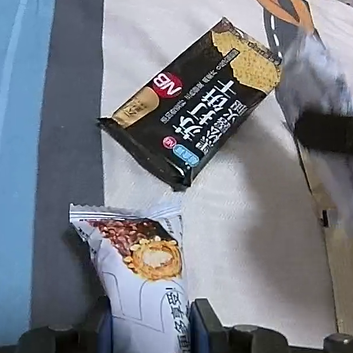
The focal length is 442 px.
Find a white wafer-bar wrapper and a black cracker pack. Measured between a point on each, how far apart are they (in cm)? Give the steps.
White wafer-bar wrapper: pixel (144, 279), depth ≈ 15.0 cm
Black cracker pack: pixel (197, 102), depth ≈ 23.0 cm
Difference across the image ≈ 8.5 cm
Depth difference = 23.0 − 15.0 = 8.0 cm
Distance = √(difference across the image² + depth difference²) = √(8.5² + 8.0²) = 11.7 cm
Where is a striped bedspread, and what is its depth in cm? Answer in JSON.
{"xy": [3, 90], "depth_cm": 22.3}
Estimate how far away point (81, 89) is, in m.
0.236
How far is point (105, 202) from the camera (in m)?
0.211
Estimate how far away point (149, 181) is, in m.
0.223
